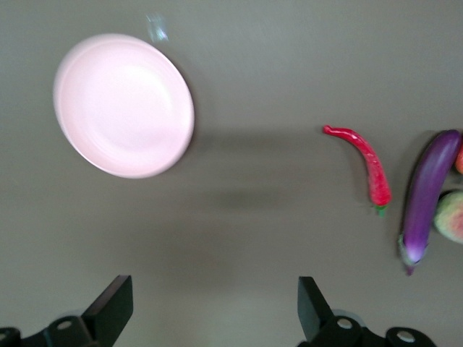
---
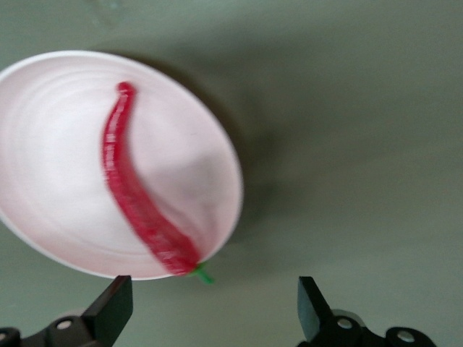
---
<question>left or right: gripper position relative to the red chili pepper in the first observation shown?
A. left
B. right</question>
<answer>A</answer>
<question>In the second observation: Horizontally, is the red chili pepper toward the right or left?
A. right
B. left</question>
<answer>B</answer>
